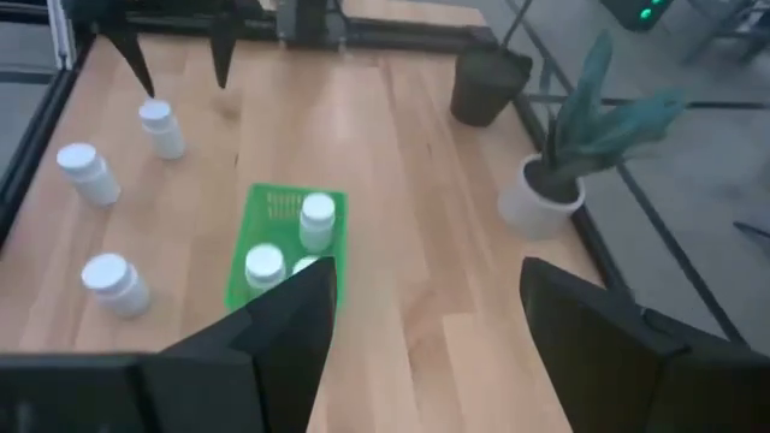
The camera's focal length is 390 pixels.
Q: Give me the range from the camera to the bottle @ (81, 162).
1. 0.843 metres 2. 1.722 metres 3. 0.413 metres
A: 3
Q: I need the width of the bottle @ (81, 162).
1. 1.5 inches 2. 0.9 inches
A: 1
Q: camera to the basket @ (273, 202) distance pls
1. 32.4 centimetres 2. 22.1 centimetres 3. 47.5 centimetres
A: 3
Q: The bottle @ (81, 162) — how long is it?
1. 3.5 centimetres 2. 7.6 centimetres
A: 2
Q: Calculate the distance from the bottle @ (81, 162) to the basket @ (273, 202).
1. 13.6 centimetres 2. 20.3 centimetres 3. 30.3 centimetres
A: 2
